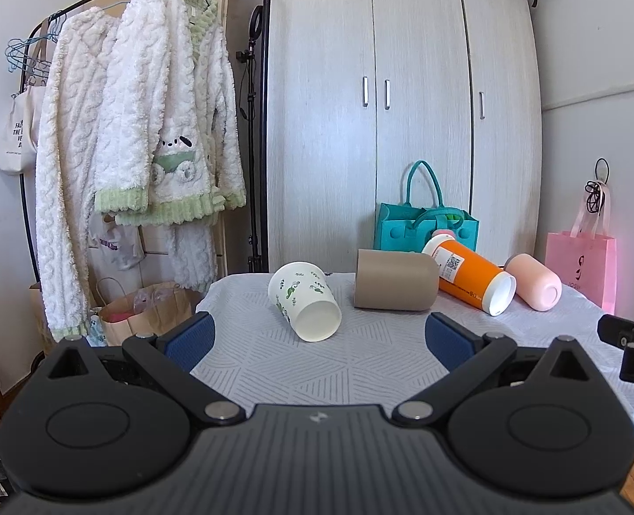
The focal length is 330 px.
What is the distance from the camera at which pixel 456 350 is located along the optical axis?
0.109m

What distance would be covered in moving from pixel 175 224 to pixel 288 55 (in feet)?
2.098

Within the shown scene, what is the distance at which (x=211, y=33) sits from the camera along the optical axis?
73.9cm

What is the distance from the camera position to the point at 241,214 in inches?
50.43

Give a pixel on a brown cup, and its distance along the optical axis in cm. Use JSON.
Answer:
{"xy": [395, 286], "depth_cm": 38.8}

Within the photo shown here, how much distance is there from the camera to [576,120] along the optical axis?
2.665 ft

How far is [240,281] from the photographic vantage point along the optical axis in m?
0.490

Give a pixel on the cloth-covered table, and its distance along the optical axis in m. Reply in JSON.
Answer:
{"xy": [313, 376], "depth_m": 0.287}

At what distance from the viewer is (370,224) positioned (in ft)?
3.442

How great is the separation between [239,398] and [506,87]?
4.134 ft

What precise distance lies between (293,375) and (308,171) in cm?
79.7

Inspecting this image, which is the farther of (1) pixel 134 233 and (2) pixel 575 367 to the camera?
(1) pixel 134 233

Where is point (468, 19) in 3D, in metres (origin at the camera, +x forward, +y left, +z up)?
(0.861, -0.551, 0.847)

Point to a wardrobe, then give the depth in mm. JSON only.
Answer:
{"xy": [401, 98], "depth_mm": 943}

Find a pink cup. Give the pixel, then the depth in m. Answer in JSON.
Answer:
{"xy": [533, 281], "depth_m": 0.389}

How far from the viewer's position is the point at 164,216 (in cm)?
66.5

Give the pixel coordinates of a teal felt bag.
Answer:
(427, 226)

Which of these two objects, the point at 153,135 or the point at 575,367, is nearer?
the point at 575,367

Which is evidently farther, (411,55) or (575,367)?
(411,55)

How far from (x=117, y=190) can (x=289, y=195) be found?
1.852 ft

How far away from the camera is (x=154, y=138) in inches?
22.79

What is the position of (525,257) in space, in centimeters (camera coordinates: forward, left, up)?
(44.5, -32.9, -0.5)
